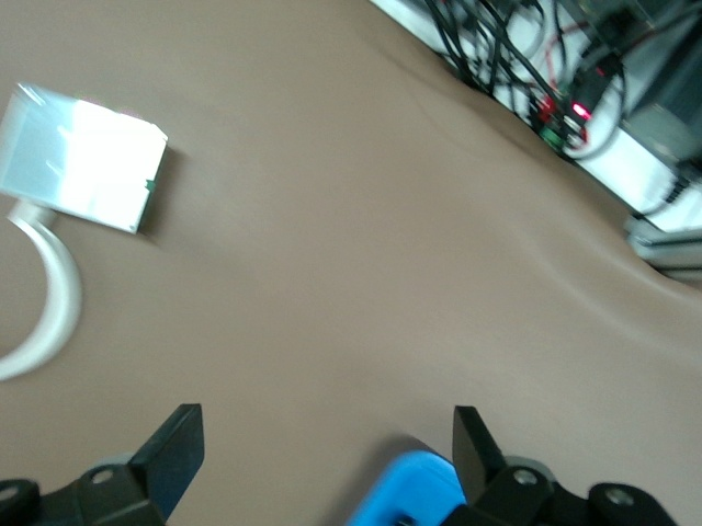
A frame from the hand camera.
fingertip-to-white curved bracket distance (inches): 14.2
